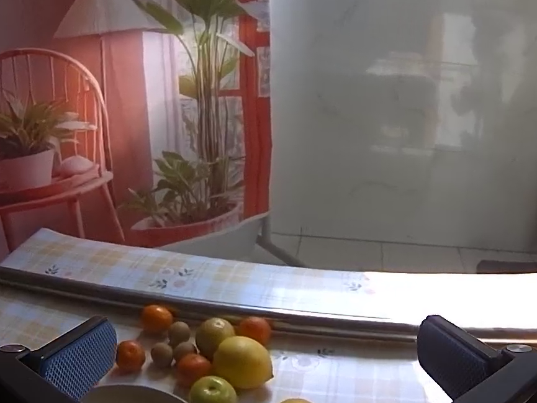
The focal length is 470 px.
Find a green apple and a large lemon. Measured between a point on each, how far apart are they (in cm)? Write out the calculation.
Green apple: at (212, 397), depth ≈ 41.5 cm
Large lemon: at (243, 362), depth ≈ 45.5 cm
Gap in the image plane ≈ 3.7 cm
Depth gap = 45.5 - 41.5 = 4.0 cm
Total distance = √(gap in the image plane² + depth gap²) = √(3.7² + 4.0²) = 5.4 cm
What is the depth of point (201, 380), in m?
0.432
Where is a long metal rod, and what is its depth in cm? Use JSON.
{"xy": [226, 313], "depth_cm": 55.4}
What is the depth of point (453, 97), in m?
1.421
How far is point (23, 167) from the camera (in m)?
0.991
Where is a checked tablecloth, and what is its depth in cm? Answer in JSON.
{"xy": [338, 372], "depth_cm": 49.1}
